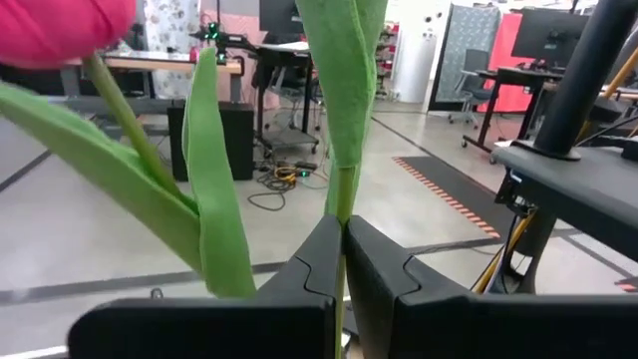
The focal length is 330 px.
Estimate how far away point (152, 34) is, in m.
4.146
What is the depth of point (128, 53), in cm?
240.5
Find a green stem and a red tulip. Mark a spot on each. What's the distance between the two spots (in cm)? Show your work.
Green stem: pixel (103, 80), depth ≈ 8.6 cm
Red tulip: pixel (54, 30), depth ≈ 7.2 cm
Offset across the image ≈ 0.7 cm
Depth offset = 8.6 - 7.2 = 1.4 cm
Total distance = sqrt(offset across the image^2 + depth offset^2) = sqrt(0.7^2 + 1.4^2) = 1.6 cm
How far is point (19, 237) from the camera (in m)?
1.704
